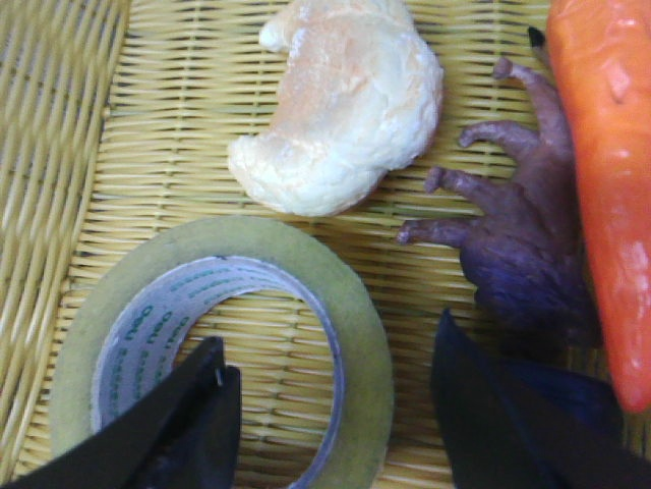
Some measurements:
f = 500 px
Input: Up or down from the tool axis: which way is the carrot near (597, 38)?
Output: up
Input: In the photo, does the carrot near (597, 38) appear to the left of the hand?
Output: no
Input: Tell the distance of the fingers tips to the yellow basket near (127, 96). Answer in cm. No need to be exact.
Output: 19
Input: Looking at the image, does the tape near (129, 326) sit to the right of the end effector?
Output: no
